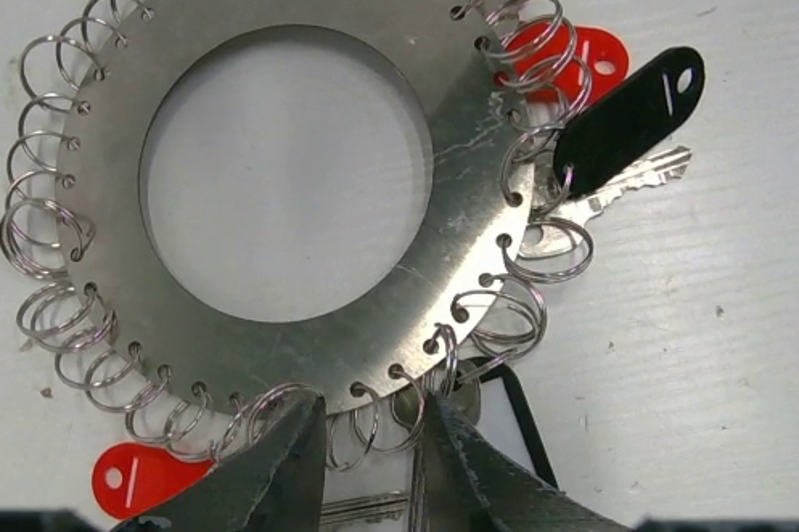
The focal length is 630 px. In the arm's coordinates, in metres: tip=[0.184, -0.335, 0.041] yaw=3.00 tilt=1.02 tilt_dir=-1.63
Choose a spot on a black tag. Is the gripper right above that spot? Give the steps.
Black tag: pixel (610, 134)
Where the gripper would land: (390, 410)
Gap right in the image ≈ 0.059 m
Gap up in the image ≈ 0.071 m
Image right, in the arm's axes = (cos(yaw), sin(yaw)) = (cos(3.00), sin(3.00)) = (-0.990, 0.141)
Image up, in the arm's axes = (-sin(yaw), cos(yaw)) = (-0.141, -0.990)
Move = gap right * image right + gap up * image up = 0.059 * (-0.990, 0.141) + 0.071 * (-0.141, -0.990) = (-0.068, -0.062) m
New position = tip + move = (0.184, -0.335) + (-0.068, -0.062) = (0.116, -0.397) m
Length of the move = sqrt((-0.068)^2 + (-0.062)^2) = 0.092 m
Lined up (within 0.02 m)? 0.092 >= 0.02, so no
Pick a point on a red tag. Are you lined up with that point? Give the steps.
Red tag: pixel (139, 478)
Where the gripper would land: (390, 410)
Gap right in the image ≈ -0.072 m
Gap up in the image ≈ -0.019 m
Image right, in the arm's axes = (cos(yaw), sin(yaw)) = (cos(3.00), sin(3.00)) = (-0.990, 0.141)
Image up, in the arm's axes = (-sin(yaw), cos(yaw)) = (-0.141, -0.990)
Move = gap right * image right + gap up * image up = -0.072 * (-0.990, 0.141) + (-0.019) * (-0.141, -0.990) = (0.074, 0.009) m
New position = tip + move = (0.184, -0.335) + (0.074, 0.009) = (0.258, -0.326) m
Length of the move = sqrt(0.074^2 + 0.009^2) = 0.075 m
Lined up (within 0.02 m)? 0.075 >= 0.02, so no
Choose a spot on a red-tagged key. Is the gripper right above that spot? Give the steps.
Red-tagged key: pixel (598, 49)
Where the gripper would land: (390, 410)
Gap right in the image ≈ 0.059 m
Gap up in the image ≈ 0.100 m
Image right, in the arm's axes = (cos(yaw), sin(yaw)) = (cos(3.00), sin(3.00)) = (-0.990, 0.141)
Image up, in the arm's axes = (-sin(yaw), cos(yaw)) = (-0.141, -0.990)
Move = gap right * image right + gap up * image up = 0.059 * (-0.990, 0.141) + 0.100 * (-0.141, -0.990) = (-0.073, -0.091) m
New position = tip + move = (0.184, -0.335) + (-0.073, -0.091) = (0.111, -0.426) m
Length of the move = sqrt((-0.073)^2 + (-0.091)^2) = 0.117 m
Lined up (within 0.02 m)? 0.117 >= 0.02, so no
